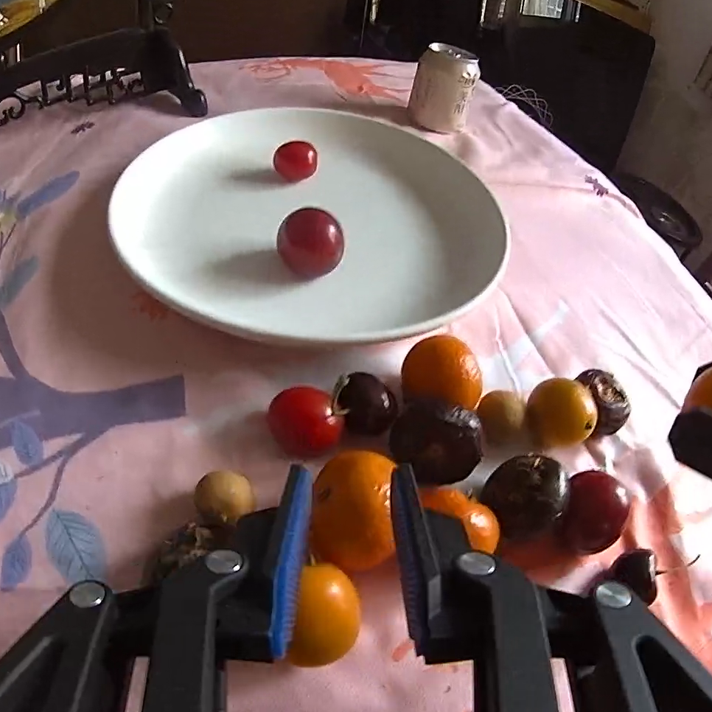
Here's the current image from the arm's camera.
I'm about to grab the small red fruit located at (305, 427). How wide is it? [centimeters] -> Probably around 2.9 centimeters.
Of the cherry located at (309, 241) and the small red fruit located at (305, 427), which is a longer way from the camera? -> The cherry is the more distant one.
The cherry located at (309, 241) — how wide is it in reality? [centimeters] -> Roughly 3.7 centimeters.
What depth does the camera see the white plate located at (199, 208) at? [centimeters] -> It's 28.3 centimeters away.
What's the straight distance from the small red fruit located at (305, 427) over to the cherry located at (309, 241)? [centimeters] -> Approximately 10.4 centimeters.
